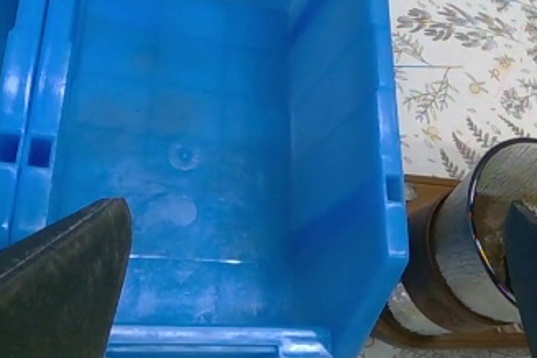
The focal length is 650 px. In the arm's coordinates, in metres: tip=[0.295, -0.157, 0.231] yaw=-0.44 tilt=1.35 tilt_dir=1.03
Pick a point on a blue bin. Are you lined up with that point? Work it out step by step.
Blue bin: at (214, 89)
Where the gripper would land if it went straight down: (170, 326)
Offset right in the picture ≈ 0.020 m
Offset up in the picture ≈ 0.147 m
Picture right, in the arm's axes = (cos(yaw), sin(yaw)) = (cos(-0.44), sin(-0.44)) = (0.905, -0.426)
Picture up, in the arm's axes = (-sin(yaw), cos(yaw)) = (0.426, 0.905)
Move = offset right × picture right + offset up × picture up = 0.020 × (0.905, -0.426) + 0.147 × (0.426, 0.905) = (0.081, 0.125) m
New position = tip + move = (0.295, -0.157) + (0.081, 0.125) = (0.376, -0.032) m
Length of the move = √(0.081² + 0.125²) = 0.149 m
Lined up (within 0.02 m)? 0.149 ≥ 0.02, so no
